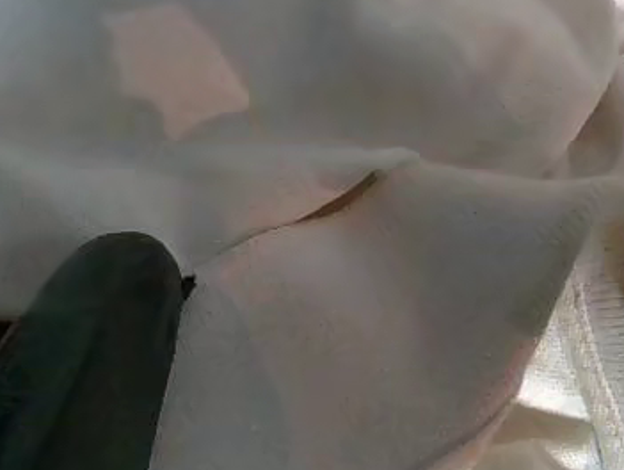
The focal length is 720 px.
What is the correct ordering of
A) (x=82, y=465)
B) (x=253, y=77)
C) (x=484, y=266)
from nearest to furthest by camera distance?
(x=82, y=465) → (x=484, y=266) → (x=253, y=77)

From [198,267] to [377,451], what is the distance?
0.117 feet

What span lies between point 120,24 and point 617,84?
9.5cm

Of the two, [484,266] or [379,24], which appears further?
[379,24]

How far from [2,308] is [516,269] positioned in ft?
0.229

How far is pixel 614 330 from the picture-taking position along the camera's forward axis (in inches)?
4.06

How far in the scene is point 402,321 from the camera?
0.330 ft

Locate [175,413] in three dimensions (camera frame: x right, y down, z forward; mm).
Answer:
(-18, 23, 95)

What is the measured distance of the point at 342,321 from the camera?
4.04 inches

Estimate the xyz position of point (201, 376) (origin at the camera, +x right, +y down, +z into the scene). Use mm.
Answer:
(-15, 19, 98)

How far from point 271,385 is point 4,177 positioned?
0.153 ft

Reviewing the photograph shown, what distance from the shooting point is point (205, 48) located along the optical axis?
12.9 cm

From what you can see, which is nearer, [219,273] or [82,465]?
[82,465]

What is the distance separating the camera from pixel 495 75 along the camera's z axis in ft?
0.433

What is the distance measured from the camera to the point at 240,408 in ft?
0.317

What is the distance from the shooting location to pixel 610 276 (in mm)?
103

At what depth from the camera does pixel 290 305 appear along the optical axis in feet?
0.343

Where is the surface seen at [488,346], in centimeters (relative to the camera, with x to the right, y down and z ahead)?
(2.4, 1.5, 9.6)

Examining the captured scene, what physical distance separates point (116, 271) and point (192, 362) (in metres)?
0.021

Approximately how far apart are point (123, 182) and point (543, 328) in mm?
63

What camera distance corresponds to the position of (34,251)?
10.1 centimetres

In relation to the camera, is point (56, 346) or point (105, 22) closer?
point (56, 346)

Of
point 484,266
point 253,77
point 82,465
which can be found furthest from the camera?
point 253,77
